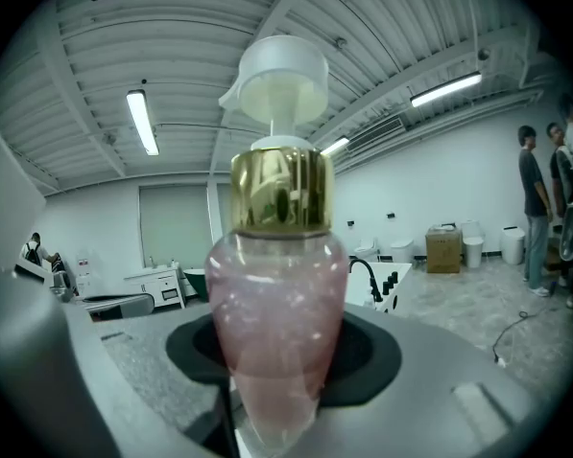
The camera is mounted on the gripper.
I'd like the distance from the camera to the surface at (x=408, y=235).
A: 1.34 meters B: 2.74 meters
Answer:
B
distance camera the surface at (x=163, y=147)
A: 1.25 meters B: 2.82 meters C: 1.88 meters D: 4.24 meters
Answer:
C
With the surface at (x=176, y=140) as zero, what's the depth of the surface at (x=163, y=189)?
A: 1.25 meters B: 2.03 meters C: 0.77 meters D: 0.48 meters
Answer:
C
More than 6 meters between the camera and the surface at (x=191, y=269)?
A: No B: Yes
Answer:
A
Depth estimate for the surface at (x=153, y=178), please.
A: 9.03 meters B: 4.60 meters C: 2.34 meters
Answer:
C
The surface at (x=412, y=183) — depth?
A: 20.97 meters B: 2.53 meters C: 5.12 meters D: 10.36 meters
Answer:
B
